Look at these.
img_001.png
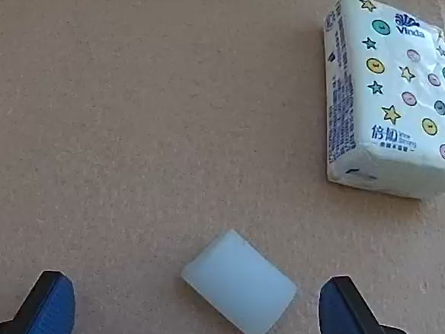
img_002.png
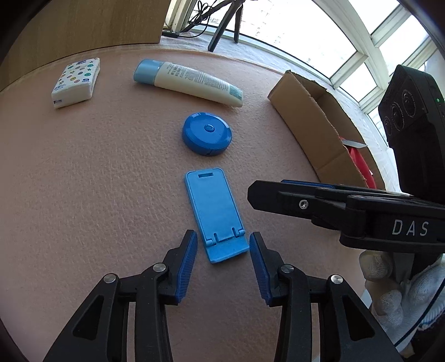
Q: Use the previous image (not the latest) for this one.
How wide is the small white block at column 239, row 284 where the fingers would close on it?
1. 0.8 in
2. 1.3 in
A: 1
